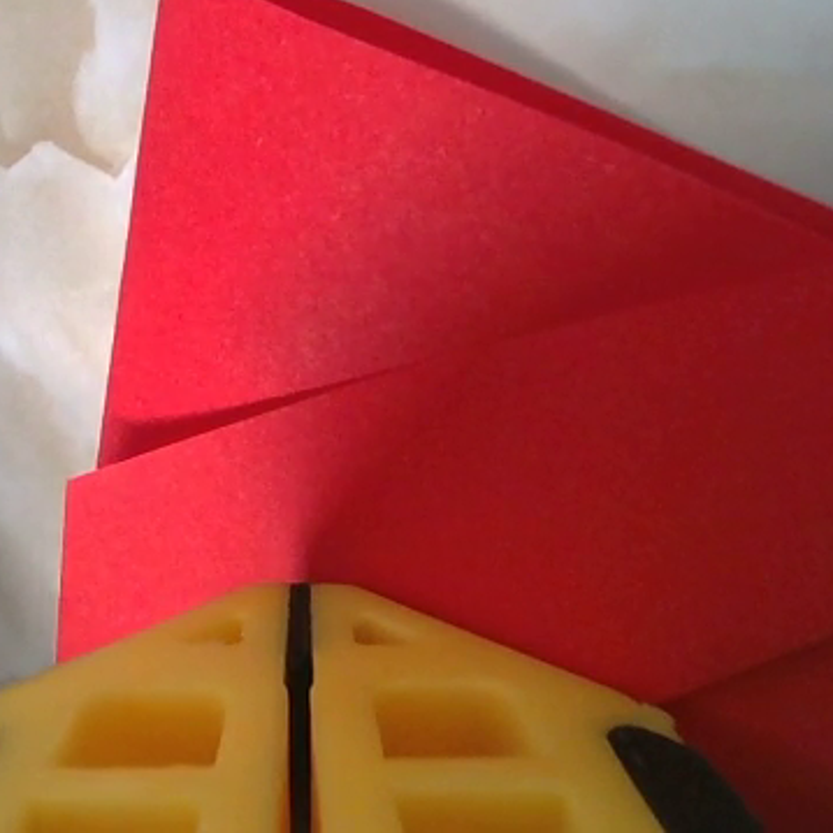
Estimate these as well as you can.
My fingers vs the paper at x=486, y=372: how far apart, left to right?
Best guess: 1.4 cm right.
